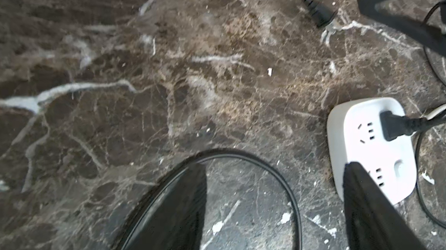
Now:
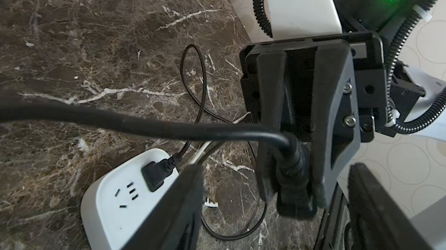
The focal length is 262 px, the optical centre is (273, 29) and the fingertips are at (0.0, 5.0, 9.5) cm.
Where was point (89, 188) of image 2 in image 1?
[334, 108]
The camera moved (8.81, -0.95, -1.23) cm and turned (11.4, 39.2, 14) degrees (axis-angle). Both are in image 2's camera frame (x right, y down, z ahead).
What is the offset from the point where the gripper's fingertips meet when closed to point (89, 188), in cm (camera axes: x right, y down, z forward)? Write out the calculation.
Same point in image 1: (334, 108)
Lens distortion: small
Without the rotation = (334, 108) rotated by (-11.4, -39.2, -14) degrees = (172, 182)
Parallax in x = 172 - 89 = 83 px
Pixels from centre = 172 - 273 = -101 px
Depth = (focal length · move right - pixels from centre · move ahead) / parallax = (262 · 8.81 - (-101) · (-1.23)) / 83 = (2308.22 - 124.23) / 83 = 2183.99 / 83 = 26.3 cm
Right of the camera ≈ -18.5 cm
Down from the camera ≈ 15.0 cm
From the fingertips = (right, down, depth) - fingertips = (-18.5, 15.0, 26.3) - (0.0, 5.0, 9.5) = (-18.5, 10.0, 16.8) cm
Between the fingers? no
